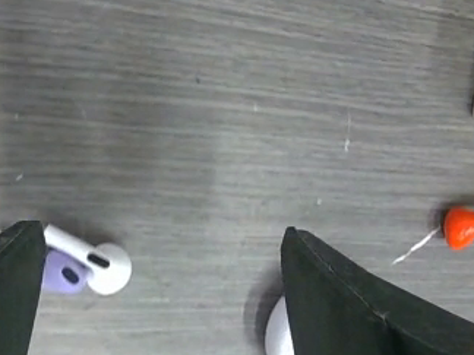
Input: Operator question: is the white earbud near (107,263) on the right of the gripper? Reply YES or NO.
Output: NO
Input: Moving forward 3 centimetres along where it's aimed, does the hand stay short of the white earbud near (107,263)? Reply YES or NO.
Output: NO
